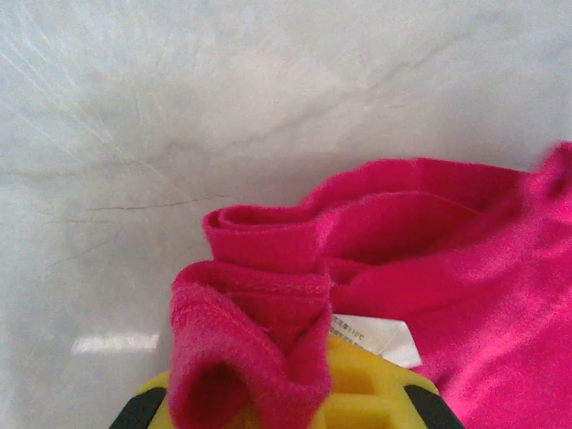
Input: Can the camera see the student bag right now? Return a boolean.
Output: False
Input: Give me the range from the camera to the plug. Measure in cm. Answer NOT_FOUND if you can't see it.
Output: NOT_FOUND
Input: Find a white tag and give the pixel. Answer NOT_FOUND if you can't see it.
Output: x=374, y=335
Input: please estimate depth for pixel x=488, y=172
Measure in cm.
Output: Roughly 13.4 centimeters.
